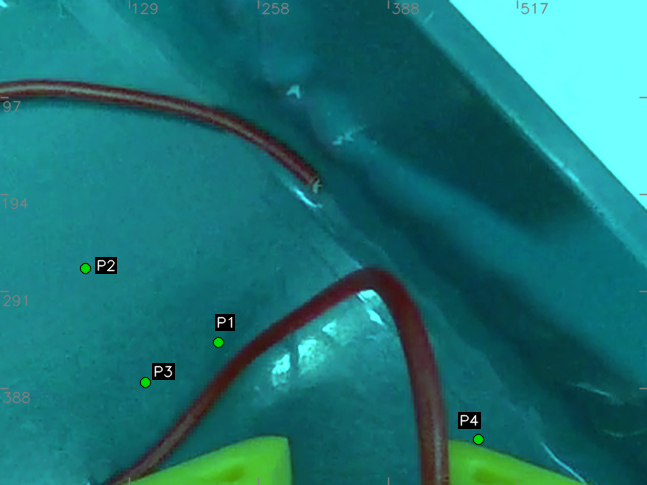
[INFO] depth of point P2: 5.1 inches
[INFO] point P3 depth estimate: 5.1 inches
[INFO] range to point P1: 5.2 inches
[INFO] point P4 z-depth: 5.4 inches
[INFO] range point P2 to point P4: 3.3 inches
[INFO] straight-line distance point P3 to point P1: 0.6 inches
